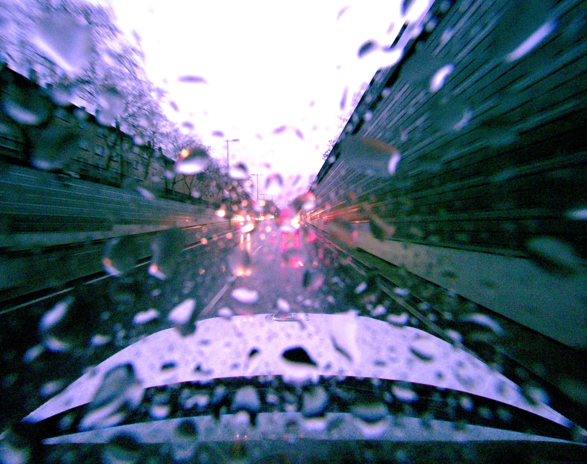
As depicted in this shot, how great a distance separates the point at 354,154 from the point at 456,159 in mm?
6707

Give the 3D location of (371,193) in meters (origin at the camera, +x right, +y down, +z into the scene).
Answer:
(2.62, -1.31, 9.10)

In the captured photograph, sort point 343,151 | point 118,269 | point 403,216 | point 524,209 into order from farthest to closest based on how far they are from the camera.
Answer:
1. point 343,151
2. point 118,269
3. point 403,216
4. point 524,209

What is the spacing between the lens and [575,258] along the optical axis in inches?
108

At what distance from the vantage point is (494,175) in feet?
12.2

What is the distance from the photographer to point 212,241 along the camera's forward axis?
15899 millimetres

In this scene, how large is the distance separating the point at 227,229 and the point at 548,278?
24.2 meters

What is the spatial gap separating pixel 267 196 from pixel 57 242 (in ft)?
170

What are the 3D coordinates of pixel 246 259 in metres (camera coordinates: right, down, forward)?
(-1.67, 0.94, 9.37)

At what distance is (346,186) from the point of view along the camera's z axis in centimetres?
1268

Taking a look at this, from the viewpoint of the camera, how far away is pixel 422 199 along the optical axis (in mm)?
5680

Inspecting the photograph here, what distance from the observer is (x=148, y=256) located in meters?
9.22

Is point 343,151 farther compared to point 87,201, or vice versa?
point 87,201

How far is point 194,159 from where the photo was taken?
165 feet

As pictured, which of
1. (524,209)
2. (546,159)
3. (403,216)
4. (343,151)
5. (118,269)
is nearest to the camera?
(546,159)

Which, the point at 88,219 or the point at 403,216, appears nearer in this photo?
the point at 403,216

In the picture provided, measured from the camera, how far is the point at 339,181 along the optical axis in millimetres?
14148

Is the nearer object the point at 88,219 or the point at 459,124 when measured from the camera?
the point at 459,124

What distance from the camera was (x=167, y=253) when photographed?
413 inches

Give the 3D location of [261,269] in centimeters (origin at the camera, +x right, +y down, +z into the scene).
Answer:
(-93, 104, 772)

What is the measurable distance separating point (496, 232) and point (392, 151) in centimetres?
393

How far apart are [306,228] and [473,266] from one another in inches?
961

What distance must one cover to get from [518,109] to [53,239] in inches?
824
